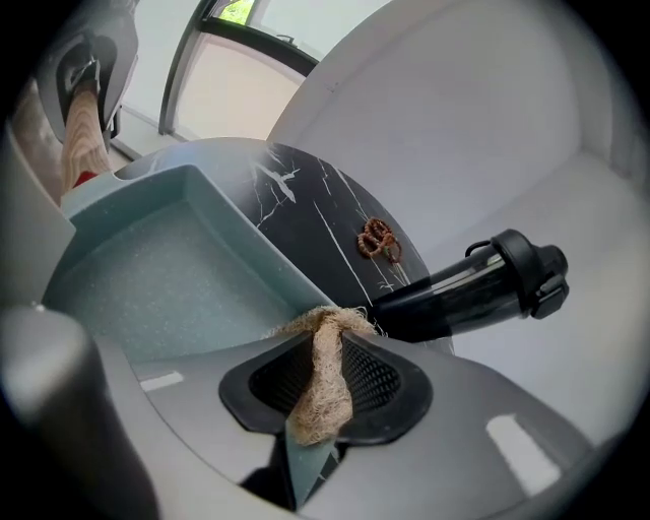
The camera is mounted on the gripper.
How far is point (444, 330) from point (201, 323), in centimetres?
Roughly 21.3 cm
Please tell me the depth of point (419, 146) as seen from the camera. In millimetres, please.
Roughly 480 mm
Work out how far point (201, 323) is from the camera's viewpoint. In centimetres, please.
Roughly 7.8 cm
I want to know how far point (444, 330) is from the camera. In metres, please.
Roughly 0.129 m
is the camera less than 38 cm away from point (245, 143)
Yes
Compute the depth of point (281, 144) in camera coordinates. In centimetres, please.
Roughly 26.2 cm
